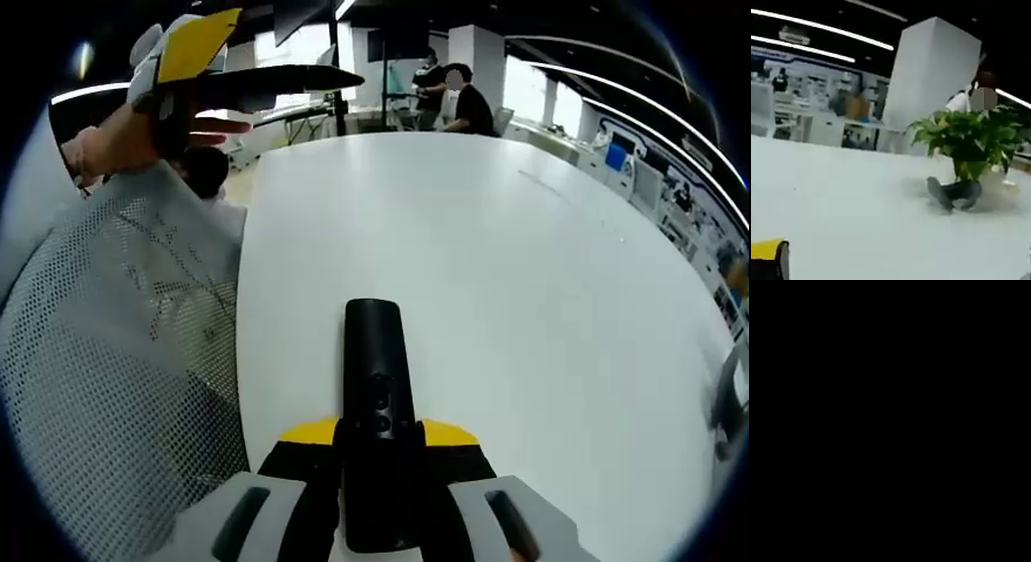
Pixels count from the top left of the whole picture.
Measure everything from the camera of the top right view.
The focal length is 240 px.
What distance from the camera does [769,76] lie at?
15.092 feet

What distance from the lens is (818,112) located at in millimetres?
2802

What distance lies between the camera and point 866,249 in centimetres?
38.6

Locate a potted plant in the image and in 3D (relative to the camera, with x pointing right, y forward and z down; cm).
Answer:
(968, 147), at (23.6, 69.4, 2.4)

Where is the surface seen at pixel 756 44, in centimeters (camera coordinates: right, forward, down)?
(-307.8, 441.1, -208.7)

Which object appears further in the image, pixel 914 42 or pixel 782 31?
pixel 782 31

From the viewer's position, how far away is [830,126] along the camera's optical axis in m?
2.75

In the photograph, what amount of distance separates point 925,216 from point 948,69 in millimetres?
3083

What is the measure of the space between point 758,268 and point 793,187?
541mm

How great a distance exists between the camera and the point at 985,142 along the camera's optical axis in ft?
2.11

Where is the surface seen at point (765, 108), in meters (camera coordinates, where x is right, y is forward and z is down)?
(-1.132, 1.890, -0.268)

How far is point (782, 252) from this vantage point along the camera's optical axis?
0.317 feet

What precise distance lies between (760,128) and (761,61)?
347.9cm

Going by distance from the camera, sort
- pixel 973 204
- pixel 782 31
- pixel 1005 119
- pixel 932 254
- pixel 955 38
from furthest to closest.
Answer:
pixel 782 31 > pixel 955 38 > pixel 1005 119 > pixel 973 204 > pixel 932 254

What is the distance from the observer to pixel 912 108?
127.77 inches

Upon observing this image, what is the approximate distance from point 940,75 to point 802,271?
3292 millimetres

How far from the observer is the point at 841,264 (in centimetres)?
32.5

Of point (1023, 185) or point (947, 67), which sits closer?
point (1023, 185)
